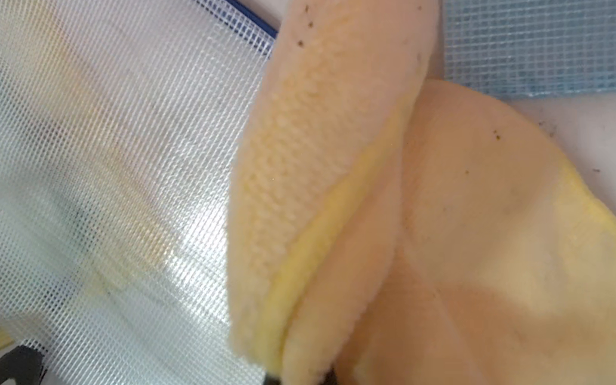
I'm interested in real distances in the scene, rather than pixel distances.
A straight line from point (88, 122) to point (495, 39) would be 21 cm long.
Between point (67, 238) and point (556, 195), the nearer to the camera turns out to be point (556, 195).
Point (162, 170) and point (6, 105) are 11 cm apart.
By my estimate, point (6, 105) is 24 cm from the camera.
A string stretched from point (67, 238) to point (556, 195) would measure 26 cm.
